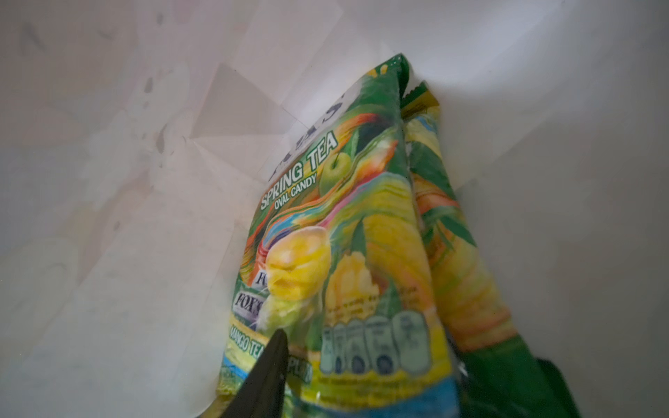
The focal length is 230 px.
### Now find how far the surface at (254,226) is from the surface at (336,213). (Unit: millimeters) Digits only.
77

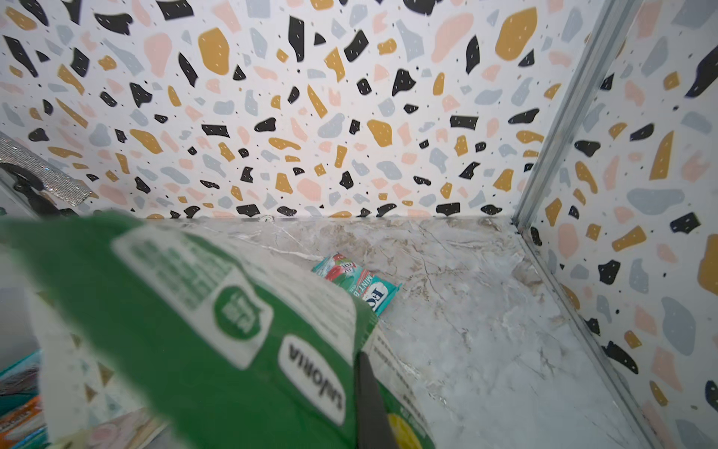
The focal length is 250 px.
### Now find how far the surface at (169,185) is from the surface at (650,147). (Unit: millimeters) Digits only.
891

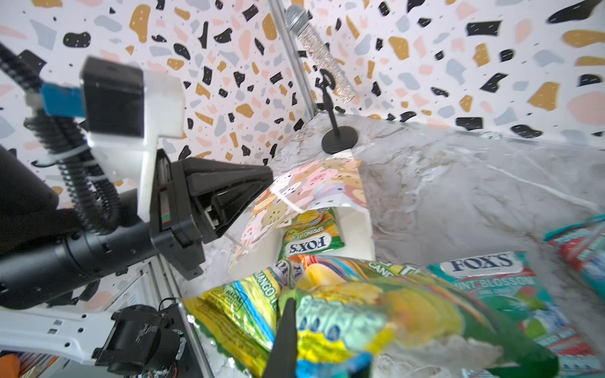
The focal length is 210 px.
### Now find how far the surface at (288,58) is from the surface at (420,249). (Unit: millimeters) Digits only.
703

